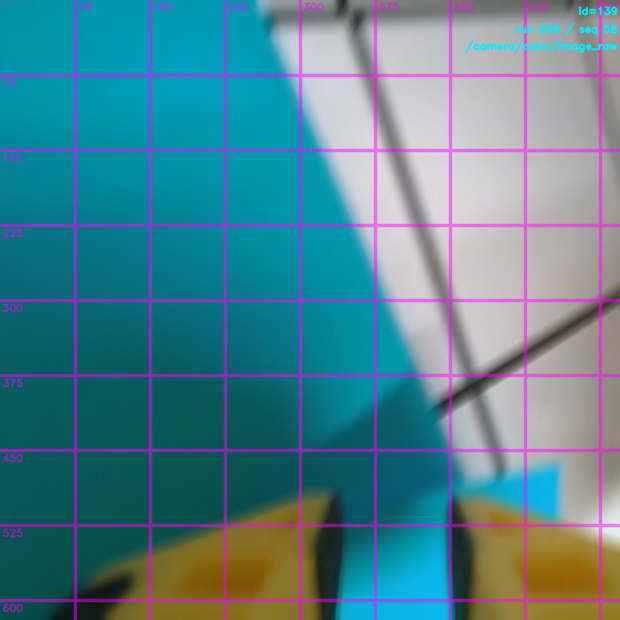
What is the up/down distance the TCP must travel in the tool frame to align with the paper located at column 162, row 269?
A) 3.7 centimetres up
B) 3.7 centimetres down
A
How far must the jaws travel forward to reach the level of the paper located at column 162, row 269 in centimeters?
2.7 centimetres
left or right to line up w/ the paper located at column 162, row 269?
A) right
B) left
B
